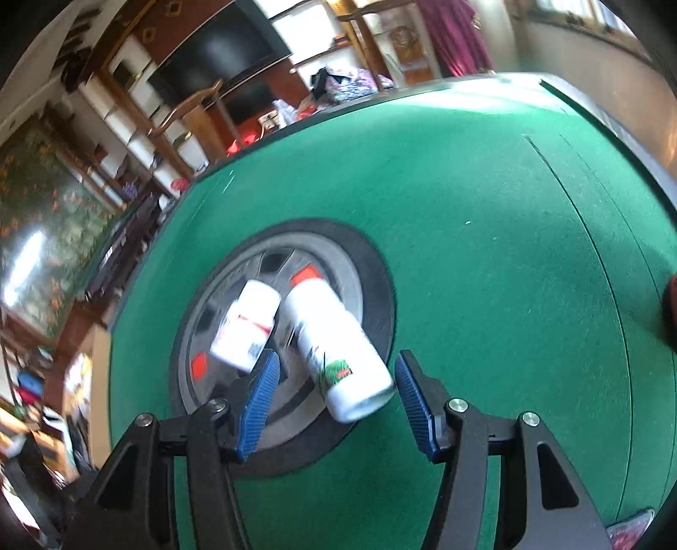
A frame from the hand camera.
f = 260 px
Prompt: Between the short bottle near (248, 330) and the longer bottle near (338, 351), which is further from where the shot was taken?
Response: short bottle

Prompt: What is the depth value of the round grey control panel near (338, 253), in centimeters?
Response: 19.7

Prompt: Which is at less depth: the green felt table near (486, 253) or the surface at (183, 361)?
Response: green felt table near (486, 253)

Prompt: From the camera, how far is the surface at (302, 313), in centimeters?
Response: 13.2

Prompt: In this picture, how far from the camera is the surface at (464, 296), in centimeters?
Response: 13.6

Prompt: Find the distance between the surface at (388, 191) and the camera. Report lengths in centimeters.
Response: 21.3

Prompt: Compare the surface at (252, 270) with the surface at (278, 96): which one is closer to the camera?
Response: surface at (252, 270)

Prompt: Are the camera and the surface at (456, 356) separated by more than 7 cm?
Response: Yes

